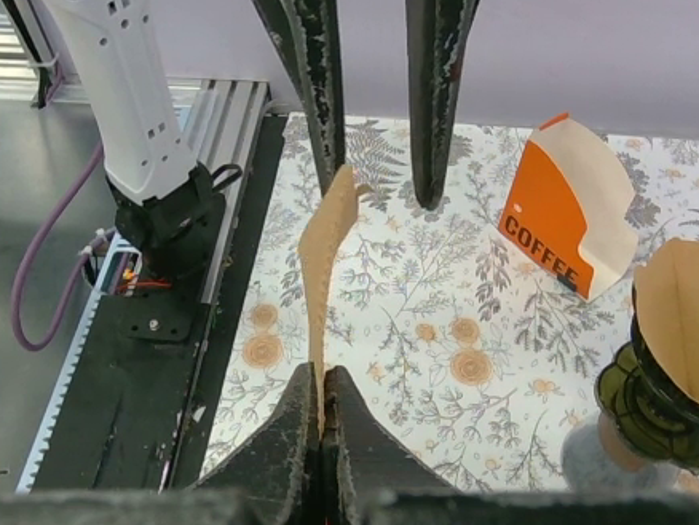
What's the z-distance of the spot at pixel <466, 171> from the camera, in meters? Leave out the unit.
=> 0.757
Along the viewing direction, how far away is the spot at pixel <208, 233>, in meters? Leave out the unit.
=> 0.679
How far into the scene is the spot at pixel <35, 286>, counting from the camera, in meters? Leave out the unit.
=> 0.652
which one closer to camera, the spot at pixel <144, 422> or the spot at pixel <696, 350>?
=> spot at pixel <696, 350>
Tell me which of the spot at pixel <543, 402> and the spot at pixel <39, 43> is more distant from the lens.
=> spot at pixel <39, 43>
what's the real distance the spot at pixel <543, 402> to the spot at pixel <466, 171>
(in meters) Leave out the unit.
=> 0.302
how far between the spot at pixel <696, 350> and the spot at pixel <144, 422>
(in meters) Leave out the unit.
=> 0.446
